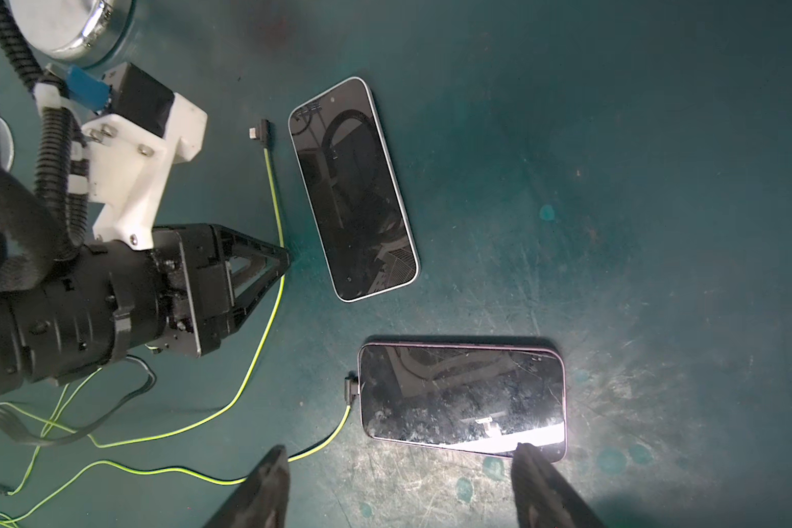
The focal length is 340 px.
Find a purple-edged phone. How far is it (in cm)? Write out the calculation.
Location: (476, 398)
Edges: (359, 395), (565, 404)
Span in pixels = √((565 − 359)² + (404 − 395)²) = 206 px
True span ≈ 14.8 cm
Depth = focal length × true span ÷ span in pixels = 340 × 14.8 ÷ 206 = 24.4 cm
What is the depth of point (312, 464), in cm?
29.7
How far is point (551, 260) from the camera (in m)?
0.230
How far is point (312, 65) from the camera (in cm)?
27.8
